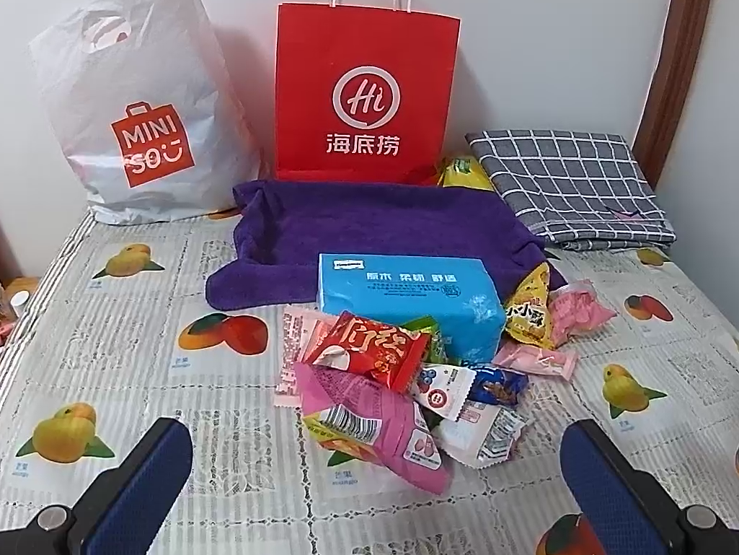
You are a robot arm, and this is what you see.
Operator: Suppose the white MINISO bag seen at (150, 125) gets nudged to the left in the picture; would it end up more centred?
Robot: no
Operator: Which way should the gripper drift, left or right, to bump into the white MINISO bag seen at (150, 125)?
Robot: left
